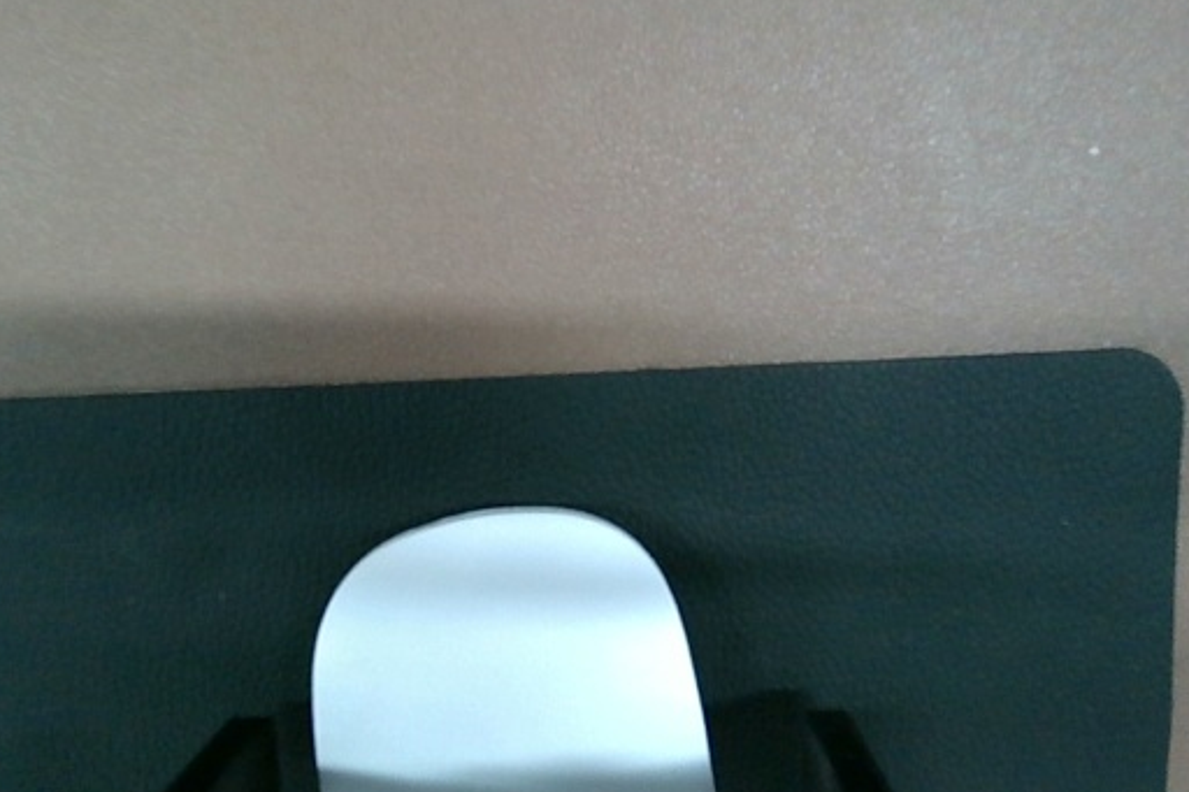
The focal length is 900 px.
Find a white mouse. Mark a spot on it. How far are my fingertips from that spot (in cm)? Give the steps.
Where the fingertips would meet: pixel (545, 731), depth ≈ 16.4 cm
White mouse: pixel (509, 707), depth ≈ 14.1 cm
Forward = object depth - fingertip depth = 14.1 - 16.4 = -2.3 cm
Right of the fingertips ≈ -0.4 cm
Down from the fingertips ≈ -1.3 cm
Total distance = √(forward² + right² + down²) = √((-2.3)² + (-0.4)² + (-1.3)²) = 2.7 cm
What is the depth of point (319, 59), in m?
0.135
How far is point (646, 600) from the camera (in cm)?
14.0
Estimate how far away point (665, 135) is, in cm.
13.9
